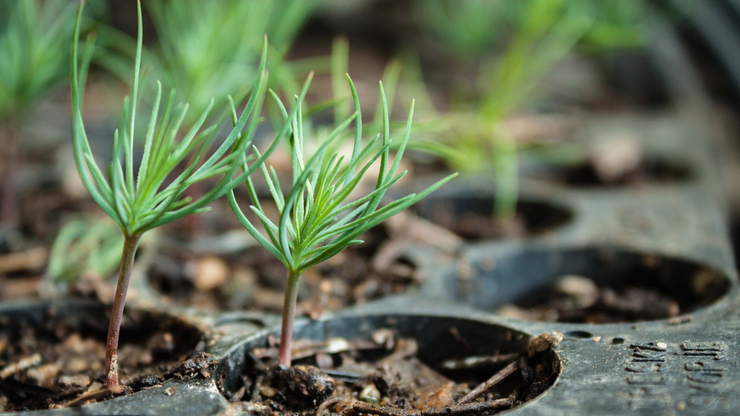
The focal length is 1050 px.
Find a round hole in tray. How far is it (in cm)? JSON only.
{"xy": [428, 343], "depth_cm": 17.1}
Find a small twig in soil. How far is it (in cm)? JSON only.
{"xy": [434, 411], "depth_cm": 14.4}
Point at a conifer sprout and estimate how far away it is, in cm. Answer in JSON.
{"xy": [325, 202], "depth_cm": 14.3}
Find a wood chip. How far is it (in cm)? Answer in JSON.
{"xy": [490, 382], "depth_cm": 15.1}
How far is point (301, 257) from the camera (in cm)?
14.3
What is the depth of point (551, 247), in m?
0.214
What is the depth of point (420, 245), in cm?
21.5
